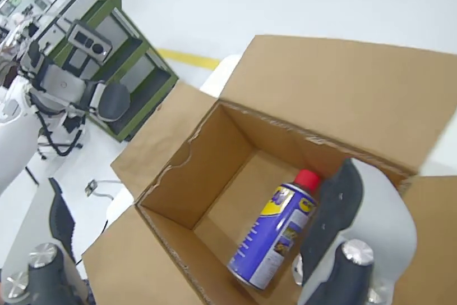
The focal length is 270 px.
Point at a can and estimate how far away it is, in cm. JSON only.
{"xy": [274, 238], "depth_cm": 38.6}
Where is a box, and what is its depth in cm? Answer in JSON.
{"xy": [166, 238], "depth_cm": 39.9}
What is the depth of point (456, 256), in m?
0.15
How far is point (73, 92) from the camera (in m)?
0.40
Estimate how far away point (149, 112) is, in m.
1.90
